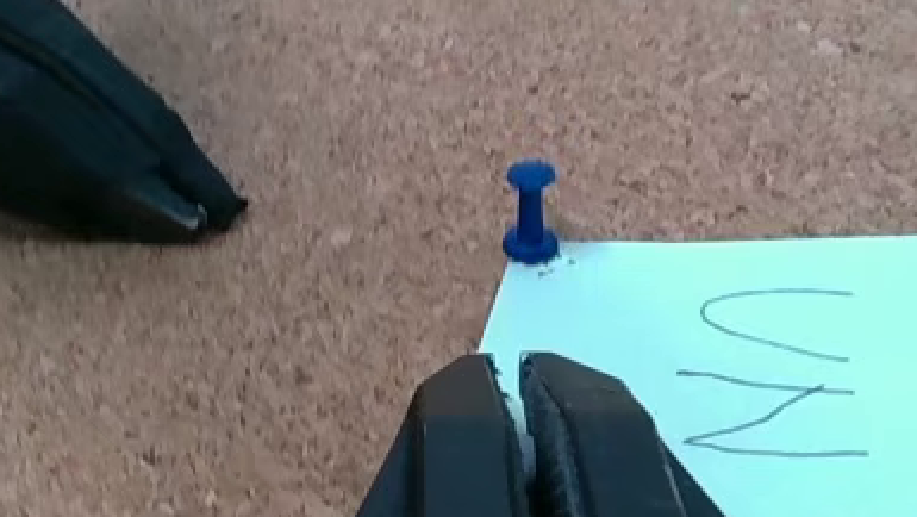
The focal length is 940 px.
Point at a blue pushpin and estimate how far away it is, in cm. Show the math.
Location: (527, 213)
Opposite edges: (531, 160), (531, 265)
Span in pixels = 265 - 160 = 105 px
Real span: about 1.4 cm
Depth = focal length * real span / span in pixels = 940 * 1.4 / 105 = 12.5 cm
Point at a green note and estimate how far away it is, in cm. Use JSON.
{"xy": [856, 420], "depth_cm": 10.4}
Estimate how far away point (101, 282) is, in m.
0.139
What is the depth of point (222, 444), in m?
0.117
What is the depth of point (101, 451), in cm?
11.9
